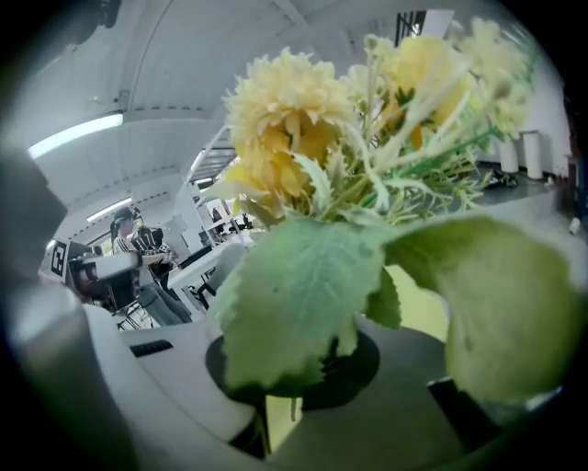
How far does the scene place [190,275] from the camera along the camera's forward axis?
35.57 inches

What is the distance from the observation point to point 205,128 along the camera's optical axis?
189.5cm

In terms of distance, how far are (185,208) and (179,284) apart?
16.564 feet

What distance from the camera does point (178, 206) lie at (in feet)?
13.841

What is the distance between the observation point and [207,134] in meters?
2.056

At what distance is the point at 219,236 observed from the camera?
5.416 meters

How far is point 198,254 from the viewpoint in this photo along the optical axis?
128.5cm

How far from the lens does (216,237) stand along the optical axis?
5271mm

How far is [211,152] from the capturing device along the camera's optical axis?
1.427 m

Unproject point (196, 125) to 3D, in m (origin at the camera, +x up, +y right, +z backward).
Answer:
(1.904, -1.768, -1.781)

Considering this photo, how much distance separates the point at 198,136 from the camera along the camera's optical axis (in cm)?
204.5

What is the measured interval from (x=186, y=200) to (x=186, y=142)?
125.02 inches

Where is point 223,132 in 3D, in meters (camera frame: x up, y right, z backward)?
(1.034, -0.737, -1.150)

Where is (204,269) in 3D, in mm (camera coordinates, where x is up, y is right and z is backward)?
(-306, -749, -1003)
